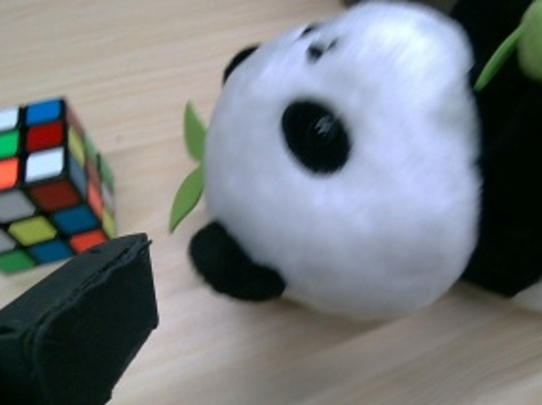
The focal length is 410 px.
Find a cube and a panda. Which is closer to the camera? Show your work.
Cube: pixel (21, 184), depth: about 16.9 cm
Panda: pixel (400, 184), depth: about 12.8 cm
Compare the depths: 12.8 < 16.9
Closer to the camera: panda
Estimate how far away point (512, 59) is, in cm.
13.2
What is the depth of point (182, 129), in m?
0.270
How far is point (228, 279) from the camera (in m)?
0.145
